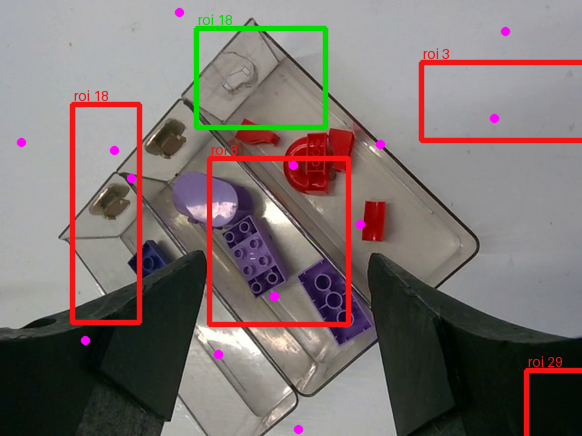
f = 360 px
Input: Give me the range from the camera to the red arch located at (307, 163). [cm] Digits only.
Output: 28.7
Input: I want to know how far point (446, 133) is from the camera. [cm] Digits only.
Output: 28.2
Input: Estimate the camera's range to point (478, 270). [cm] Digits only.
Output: 27.1
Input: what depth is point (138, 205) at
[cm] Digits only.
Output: 34.0
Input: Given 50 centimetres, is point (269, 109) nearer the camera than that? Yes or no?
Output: yes
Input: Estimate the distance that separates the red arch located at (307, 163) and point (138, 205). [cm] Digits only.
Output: 17.2
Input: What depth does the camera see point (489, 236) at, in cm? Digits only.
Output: 27.1
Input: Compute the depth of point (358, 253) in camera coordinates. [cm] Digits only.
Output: 29.6
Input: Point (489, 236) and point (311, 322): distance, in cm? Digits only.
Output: 15.7
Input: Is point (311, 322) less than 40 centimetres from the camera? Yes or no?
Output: yes
